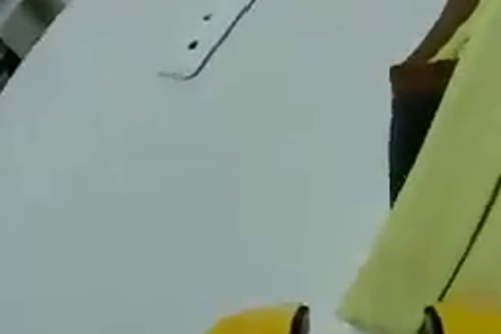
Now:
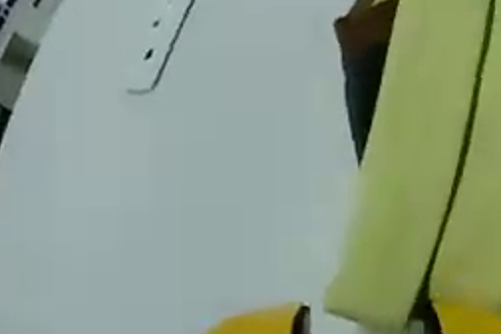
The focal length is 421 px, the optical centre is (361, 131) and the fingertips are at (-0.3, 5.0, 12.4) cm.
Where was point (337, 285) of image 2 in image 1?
[353, 295]
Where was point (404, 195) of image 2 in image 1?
[429, 230]
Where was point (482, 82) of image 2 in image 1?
out of view
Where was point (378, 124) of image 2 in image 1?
[418, 166]
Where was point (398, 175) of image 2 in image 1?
[427, 213]
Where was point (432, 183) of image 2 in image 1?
[457, 225]
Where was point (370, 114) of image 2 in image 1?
[412, 157]
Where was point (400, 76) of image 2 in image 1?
[446, 129]
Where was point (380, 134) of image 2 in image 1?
[418, 175]
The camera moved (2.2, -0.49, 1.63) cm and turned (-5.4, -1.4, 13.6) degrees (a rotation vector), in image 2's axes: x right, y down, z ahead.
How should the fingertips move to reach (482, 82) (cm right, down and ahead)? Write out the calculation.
Same point in image 1: out of view, so can't triangulate
Depth by eye: about 13.7 cm
Right of the camera: about 4.1 cm
Down from the camera: about -1.7 cm
Offset = (right, down, depth) - fingertips = (4.1, -1.7, 13.7) - (-0.3, 5.0, 12.4) = (4.4, -6.7, 1.3) cm
Between the fingers? no
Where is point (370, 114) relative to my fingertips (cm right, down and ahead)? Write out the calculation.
Same point in image 1: (412, 157)
Lens distortion: small
Without the rotation = (412, 157) rotated by (5.4, 1.4, -13.6) degrees = (422, 104)
Disparity in x = 422 - 370 = 52 px
Pixels from centre = 422 - 361 = 61 px
Depth = (focal length * move right - pixels from centre * move ahead) / disparity = (421 * 2.2 - 61 * 1.63) / 52 = (926.2 - 99.43) / 52 = 826.77 / 52 = 15.9 cm
Right of the camera = (x - centre x) * depth / focal length = (370 - 361) * 15.9 / 421 = 0.3 cm
Down from the camera = (y - centre y) * depth / focal length = (114 - 131) * 15.9 / 421 = -0.6 cm
Offset = (right, down, depth) - fingertips = (0.3, -0.6, 15.9) - (-0.3, 5.0, 12.4) = (0.6, -5.6, 3.5) cm
Between the fingers? no
